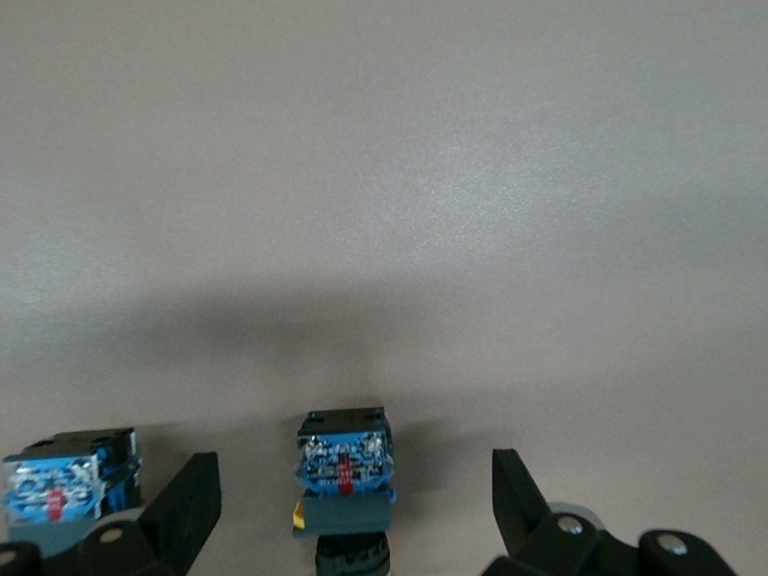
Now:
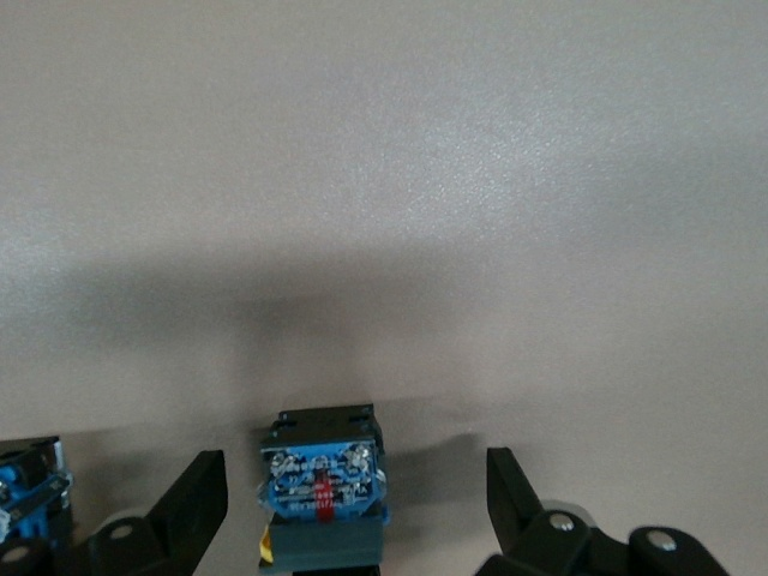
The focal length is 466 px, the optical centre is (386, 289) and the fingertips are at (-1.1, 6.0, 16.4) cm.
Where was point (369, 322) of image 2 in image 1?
[381, 340]
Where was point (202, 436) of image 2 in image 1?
[247, 429]
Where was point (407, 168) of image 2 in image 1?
[412, 221]
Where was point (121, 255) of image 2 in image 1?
[189, 285]
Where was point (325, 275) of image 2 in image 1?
[347, 303]
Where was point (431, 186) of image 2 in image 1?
[431, 235]
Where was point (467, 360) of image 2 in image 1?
[460, 372]
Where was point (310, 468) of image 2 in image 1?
[335, 452]
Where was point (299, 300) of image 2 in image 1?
[326, 322]
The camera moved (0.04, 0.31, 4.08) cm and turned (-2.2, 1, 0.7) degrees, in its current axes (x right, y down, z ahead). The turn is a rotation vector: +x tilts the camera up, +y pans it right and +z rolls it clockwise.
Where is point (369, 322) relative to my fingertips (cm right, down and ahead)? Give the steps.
Same point in image 1: (381, 340)
Lens distortion: small
Corrected for the turn = (381, 340) rotated by (2.2, -1, -0.7) degrees = (373, 322)
Disparity in x = 373 - 369 = 4 px, too small to triangulate
Depth ≈ 15.3 cm
Right of the camera = (x - centre x) * depth / focal length = (369 - 386) * 15.3 / 466 = -0.6 cm
Down from the camera = (y - centre y) * depth / focal length = (322 - 289) * 15.3 / 466 = 1.1 cm
Offset = (right, down, depth) - fingertips = (-0.6, 1.1, 15.3) - (-1.1, 6.0, 16.4) = (0.5, -4.9, -1.1) cm
Between the fingers? no
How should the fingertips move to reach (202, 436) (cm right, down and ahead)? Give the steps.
Same point in image 1: (247, 429)
Lens distortion: small
Corrected for the turn = (247, 429) rotated by (2.2, -1, -0.7) degrees = (241, 412)
Disparity in x = 241 - 202 = 39 px
Pixels from centre = 241 - 386 = -145 px
Depth = (focal length * move right - pixels from centre * move ahead) / disparity = (466 * 0.04 - (-145) * 4.08) / 39 = (18.64 - (-591.6)) / 39 = 610.24 / 39 = 15.6 cm
Right of the camera = (x - centre x) * depth / focal length = (202 - 386) * 15.6 / 466 = -6.2 cm
Down from the camera = (y - centre y) * depth / focal length = (436 - 289) * 15.6 / 466 = 4.9 cm
Offset = (right, down, depth) - fingertips = (-6.2, 4.9, 15.6) - (-1.1, 6.0, 16.4) = (-5.1, -1.1, -0.8) cm
Between the fingers? no
